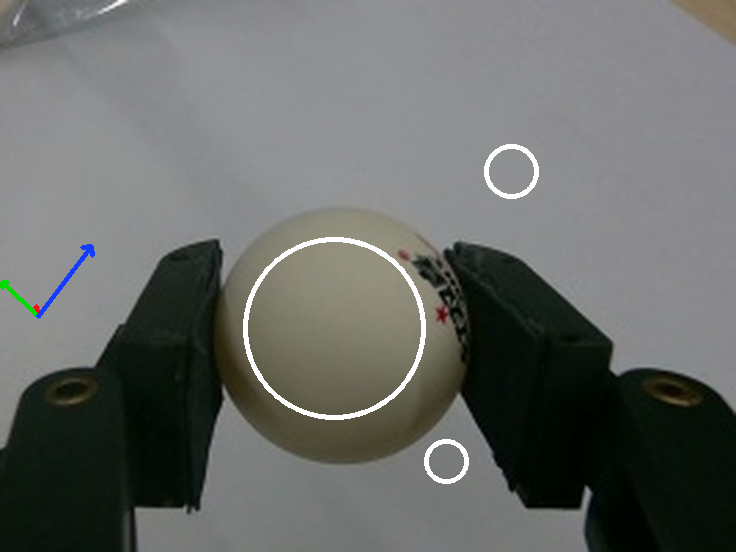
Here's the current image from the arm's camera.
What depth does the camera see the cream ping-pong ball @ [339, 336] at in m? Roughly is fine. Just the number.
0.08
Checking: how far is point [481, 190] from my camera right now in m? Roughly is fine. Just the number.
0.26
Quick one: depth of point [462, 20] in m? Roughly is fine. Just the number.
0.31
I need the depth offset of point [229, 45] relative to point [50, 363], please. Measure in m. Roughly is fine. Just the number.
0.08
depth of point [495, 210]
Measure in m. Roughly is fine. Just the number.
0.25
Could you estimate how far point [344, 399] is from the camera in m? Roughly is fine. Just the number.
0.08
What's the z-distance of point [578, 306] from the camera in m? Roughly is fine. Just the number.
0.24
